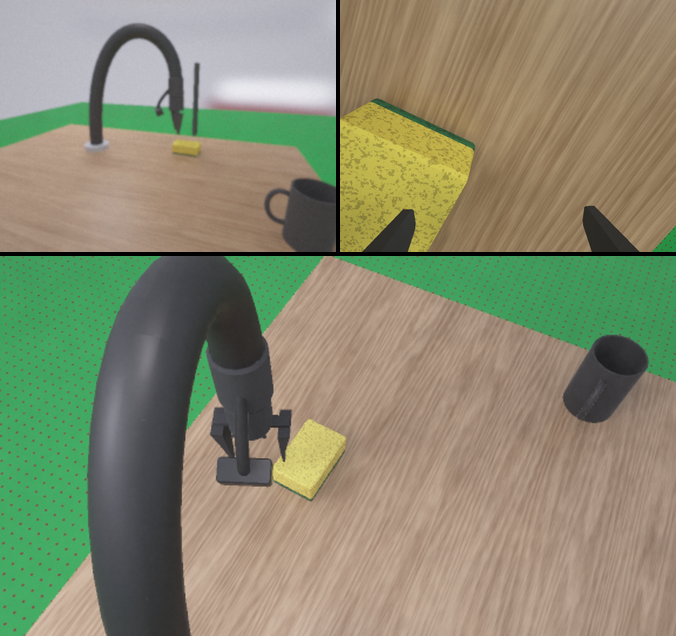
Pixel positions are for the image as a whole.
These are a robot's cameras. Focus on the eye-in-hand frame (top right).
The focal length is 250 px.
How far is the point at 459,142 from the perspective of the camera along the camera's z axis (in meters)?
0.139

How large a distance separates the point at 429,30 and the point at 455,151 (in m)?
0.061

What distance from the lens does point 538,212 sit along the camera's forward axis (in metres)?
0.166

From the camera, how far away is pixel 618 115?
0.466ft

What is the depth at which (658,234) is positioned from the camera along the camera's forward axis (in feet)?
0.576

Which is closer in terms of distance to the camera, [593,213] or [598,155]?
[593,213]

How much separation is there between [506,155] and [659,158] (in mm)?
94

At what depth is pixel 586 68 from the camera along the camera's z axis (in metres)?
0.132

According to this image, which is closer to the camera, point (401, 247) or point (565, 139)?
point (401, 247)

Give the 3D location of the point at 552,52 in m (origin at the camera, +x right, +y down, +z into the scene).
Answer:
(0.023, -0.038, 0.129)

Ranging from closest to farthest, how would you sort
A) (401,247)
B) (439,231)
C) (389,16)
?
1. (401,247)
2. (389,16)
3. (439,231)

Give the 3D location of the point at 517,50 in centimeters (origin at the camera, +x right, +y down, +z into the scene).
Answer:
(0.5, -3.8, 12.8)

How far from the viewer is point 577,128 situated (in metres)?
0.144

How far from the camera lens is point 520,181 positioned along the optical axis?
0.157m

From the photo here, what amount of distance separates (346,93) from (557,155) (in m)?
0.123

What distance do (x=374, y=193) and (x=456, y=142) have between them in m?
0.045

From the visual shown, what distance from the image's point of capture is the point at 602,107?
5.52 inches
